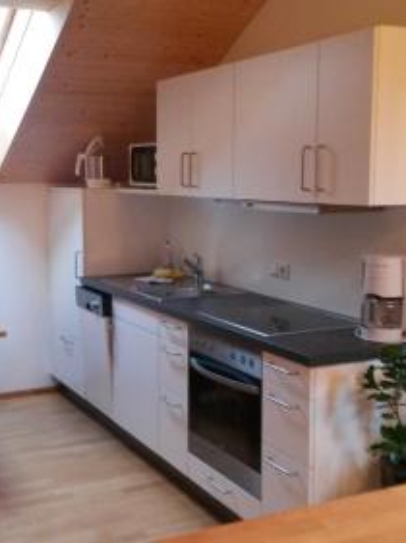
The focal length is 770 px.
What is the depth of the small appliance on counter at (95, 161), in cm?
502.0
